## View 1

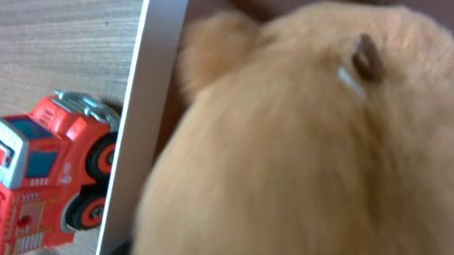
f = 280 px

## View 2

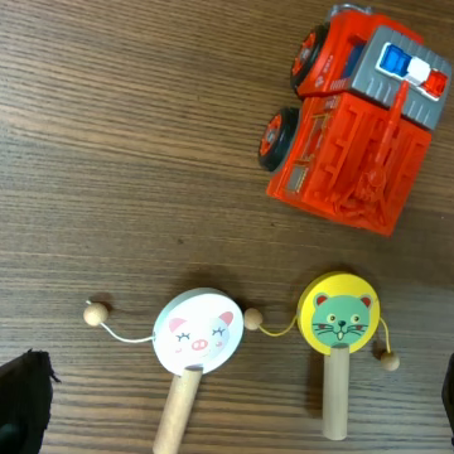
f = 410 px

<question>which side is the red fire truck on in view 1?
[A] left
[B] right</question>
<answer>A</answer>
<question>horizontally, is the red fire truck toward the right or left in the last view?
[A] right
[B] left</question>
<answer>A</answer>
